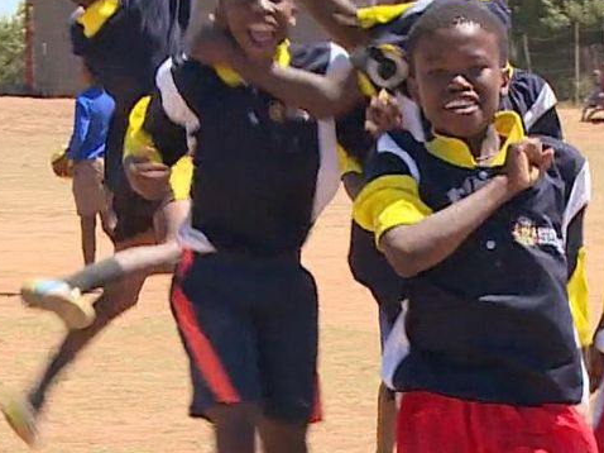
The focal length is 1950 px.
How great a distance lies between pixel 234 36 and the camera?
18.8ft

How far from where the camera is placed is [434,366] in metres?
4.42

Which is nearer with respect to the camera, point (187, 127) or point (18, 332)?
point (187, 127)

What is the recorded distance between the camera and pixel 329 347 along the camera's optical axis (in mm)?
12593

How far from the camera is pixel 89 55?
8098 mm

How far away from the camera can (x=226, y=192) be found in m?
5.78

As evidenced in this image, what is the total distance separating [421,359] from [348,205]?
21381 mm

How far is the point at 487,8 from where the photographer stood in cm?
473

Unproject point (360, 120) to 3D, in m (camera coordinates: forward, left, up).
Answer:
(5.79, -0.17, 0.31)

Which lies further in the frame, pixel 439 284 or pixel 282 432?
pixel 282 432

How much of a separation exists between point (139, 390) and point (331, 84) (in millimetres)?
5601

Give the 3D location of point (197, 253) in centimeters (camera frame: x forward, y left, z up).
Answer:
(586, 31, -8)

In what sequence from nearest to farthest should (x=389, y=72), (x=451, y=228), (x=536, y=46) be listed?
(x=451, y=228) < (x=389, y=72) < (x=536, y=46)

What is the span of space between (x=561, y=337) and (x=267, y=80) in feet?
5.12

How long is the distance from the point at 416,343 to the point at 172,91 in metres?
1.73

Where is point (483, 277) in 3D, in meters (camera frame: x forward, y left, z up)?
(4.35, -0.40, -0.11)

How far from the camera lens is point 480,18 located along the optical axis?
447 cm

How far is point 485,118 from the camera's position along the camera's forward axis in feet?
14.6

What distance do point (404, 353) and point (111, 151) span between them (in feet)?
13.3

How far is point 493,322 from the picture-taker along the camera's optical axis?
434 centimetres

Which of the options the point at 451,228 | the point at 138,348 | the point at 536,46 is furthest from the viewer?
the point at 536,46

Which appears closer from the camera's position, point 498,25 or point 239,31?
point 498,25

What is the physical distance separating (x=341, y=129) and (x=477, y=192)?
1.57 m
